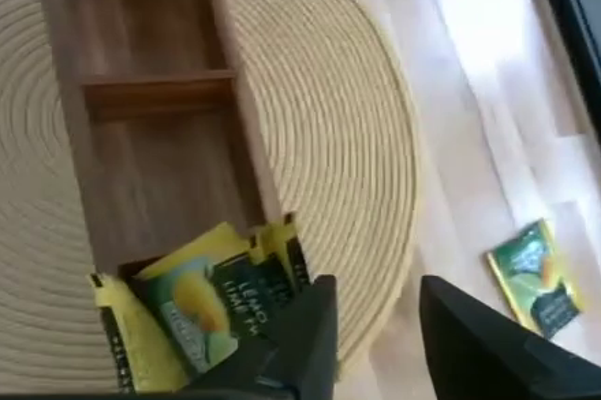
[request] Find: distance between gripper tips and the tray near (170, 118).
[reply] 6.9 inches
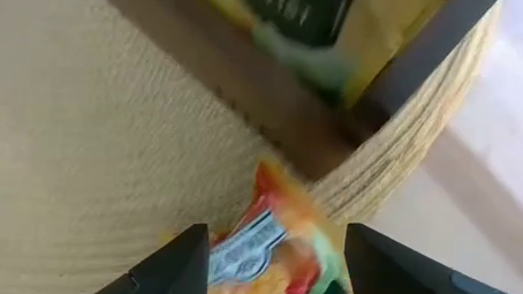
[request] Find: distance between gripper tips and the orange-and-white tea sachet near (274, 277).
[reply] 0.8 inches
